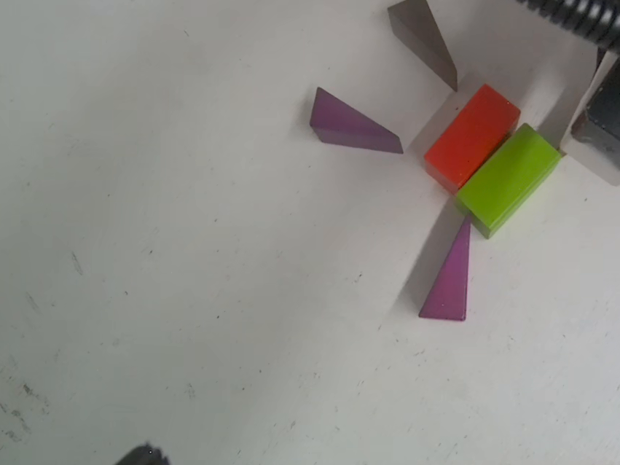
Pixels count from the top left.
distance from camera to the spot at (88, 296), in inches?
14.5 in, roughly.
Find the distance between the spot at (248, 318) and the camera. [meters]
0.332 m from the camera.
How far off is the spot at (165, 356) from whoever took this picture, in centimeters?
About 34.4 cm from the camera.
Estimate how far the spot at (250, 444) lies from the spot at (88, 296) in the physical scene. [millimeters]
About 145 mm.
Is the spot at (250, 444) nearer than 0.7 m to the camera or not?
yes
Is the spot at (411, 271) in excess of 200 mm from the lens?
yes
